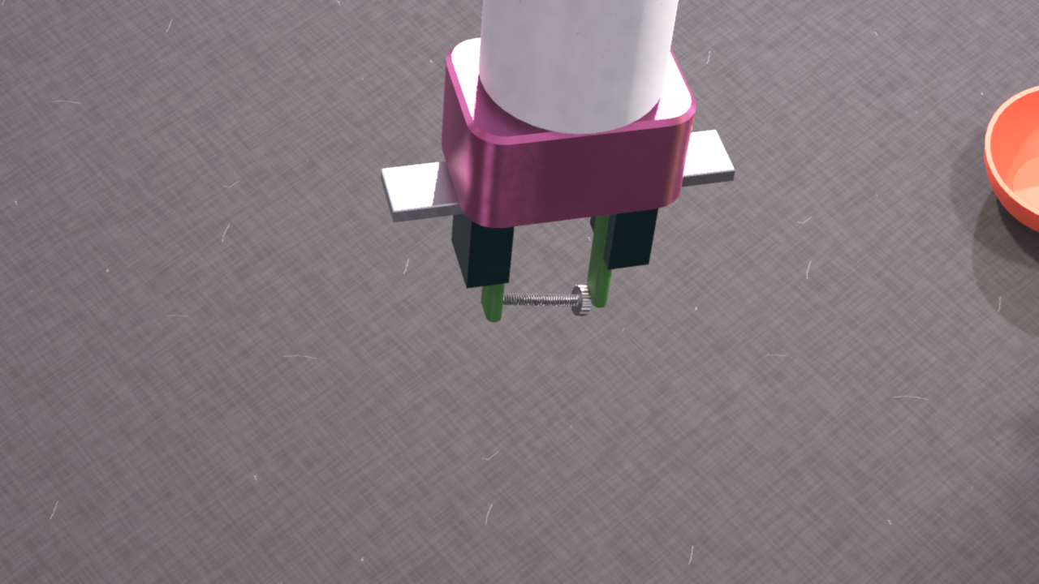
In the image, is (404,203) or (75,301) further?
(75,301)

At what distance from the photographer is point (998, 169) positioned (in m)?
1.183

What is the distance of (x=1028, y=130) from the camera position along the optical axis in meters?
1.197

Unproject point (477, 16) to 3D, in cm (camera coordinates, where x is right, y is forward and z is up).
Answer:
(-2.8, 127.5, 18.5)

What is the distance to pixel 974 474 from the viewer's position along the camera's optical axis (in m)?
1.086

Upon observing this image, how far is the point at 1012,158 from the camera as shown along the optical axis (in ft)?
3.920

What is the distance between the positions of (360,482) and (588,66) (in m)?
0.525

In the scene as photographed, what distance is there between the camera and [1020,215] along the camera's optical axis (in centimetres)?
114.3

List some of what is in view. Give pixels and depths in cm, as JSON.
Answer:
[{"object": "bolt", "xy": [573, 300], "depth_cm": 73.3}]

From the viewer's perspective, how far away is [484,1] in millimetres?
622

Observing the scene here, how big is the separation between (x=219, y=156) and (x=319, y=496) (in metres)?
0.254

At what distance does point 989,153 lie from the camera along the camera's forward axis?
115.4 cm

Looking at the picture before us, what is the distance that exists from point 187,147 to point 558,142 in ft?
2.060

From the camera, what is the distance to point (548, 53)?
604mm

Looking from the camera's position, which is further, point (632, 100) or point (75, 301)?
point (75, 301)

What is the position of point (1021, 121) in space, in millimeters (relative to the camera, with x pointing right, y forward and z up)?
(315, 1192, 107)

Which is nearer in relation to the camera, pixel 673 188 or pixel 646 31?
pixel 646 31

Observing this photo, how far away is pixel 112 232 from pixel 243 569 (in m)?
0.249
